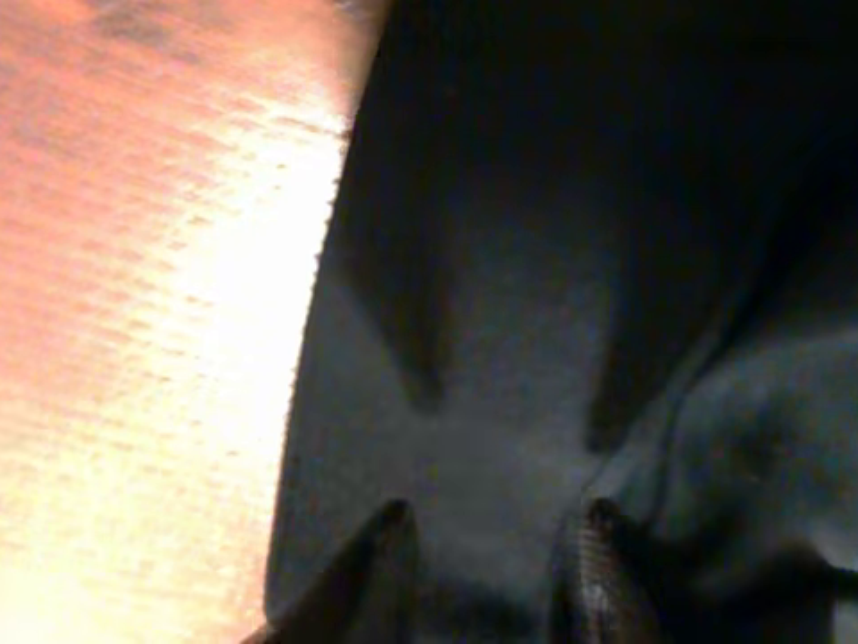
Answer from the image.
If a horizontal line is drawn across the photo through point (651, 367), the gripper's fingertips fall below it.
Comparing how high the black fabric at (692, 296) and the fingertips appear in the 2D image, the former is higher.
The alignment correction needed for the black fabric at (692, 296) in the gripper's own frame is 3.2 cm right and 3.5 cm up.
